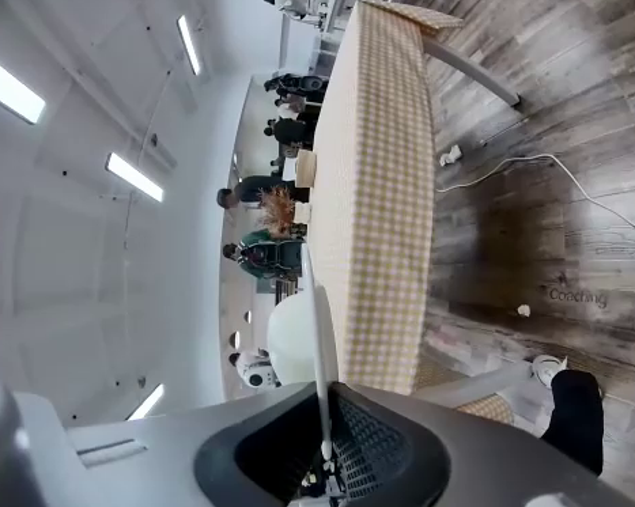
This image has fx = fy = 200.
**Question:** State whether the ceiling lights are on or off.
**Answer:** Switched on

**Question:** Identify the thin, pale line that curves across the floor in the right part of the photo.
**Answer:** It is a white cable lying on the floor.

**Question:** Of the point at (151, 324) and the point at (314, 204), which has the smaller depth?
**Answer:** The point at (314, 204)

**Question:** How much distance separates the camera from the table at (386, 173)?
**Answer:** Approximately 0.37 m

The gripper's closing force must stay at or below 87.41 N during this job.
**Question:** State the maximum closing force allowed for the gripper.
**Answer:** The maximum closing force allowed is 87.41 N.

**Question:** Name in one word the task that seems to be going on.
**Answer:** Tablesetting

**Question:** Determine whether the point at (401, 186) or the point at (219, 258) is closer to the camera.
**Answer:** The point at (401, 186)

